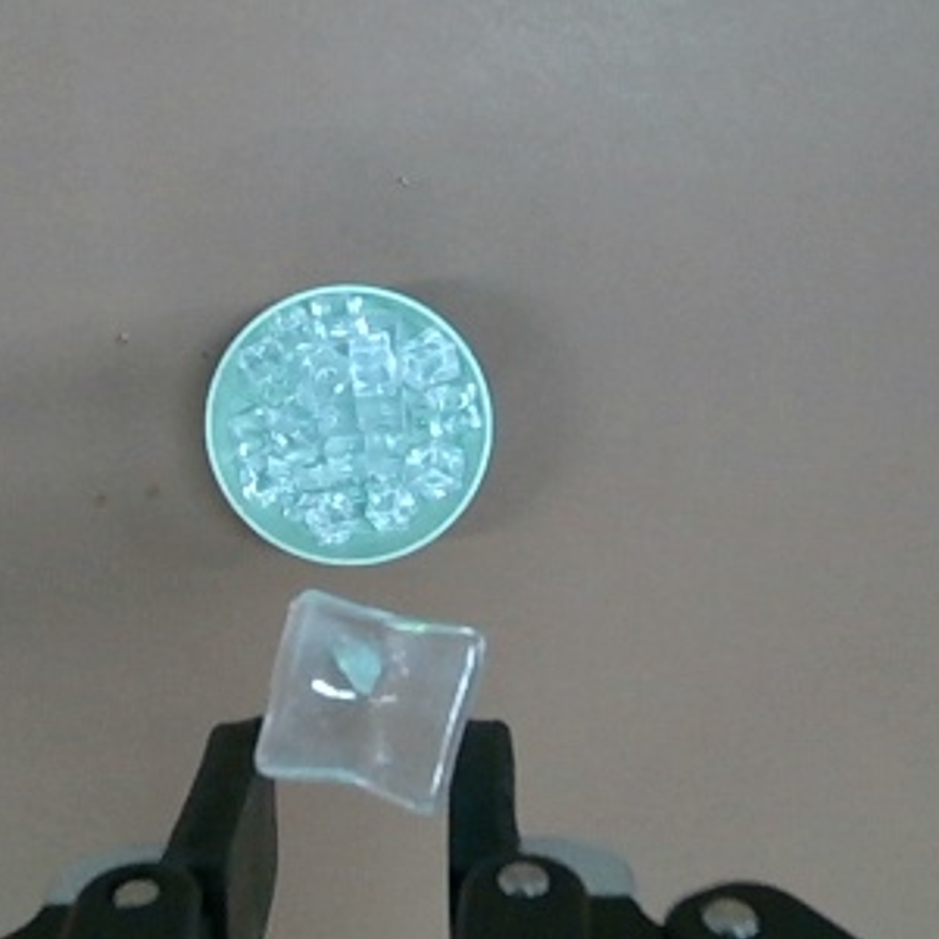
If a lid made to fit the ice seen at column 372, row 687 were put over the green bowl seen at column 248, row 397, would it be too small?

Yes

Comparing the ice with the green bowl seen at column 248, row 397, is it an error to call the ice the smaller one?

No

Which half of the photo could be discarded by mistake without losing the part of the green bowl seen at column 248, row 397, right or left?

Right

